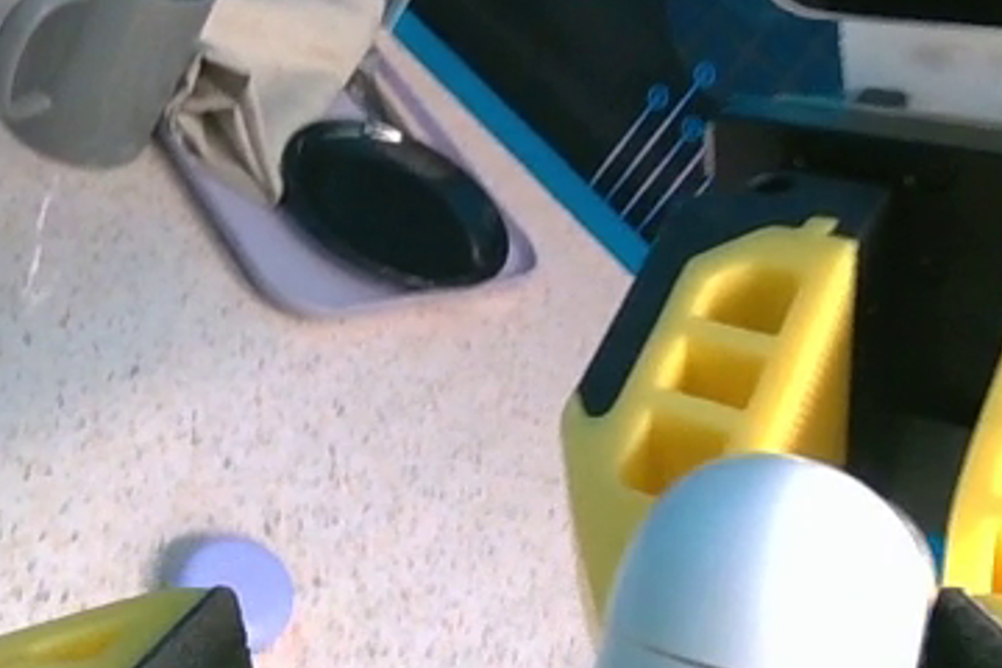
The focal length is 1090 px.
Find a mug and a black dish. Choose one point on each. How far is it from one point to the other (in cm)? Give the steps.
Mug: pixel (90, 57), depth ≈ 52.5 cm
Black dish: pixel (393, 210), depth ≈ 67.1 cm
Gap in the image plane ≈ 14.3 cm
Depth gap = 67.1 − 52.5 = 14.6 cm
Total distance = √(gap in the image plane² + depth gap²) = √(14.3² + 14.6²) = 20.4 cm
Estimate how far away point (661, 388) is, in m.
0.127
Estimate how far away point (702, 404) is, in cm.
12.4
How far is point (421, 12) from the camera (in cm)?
94.1
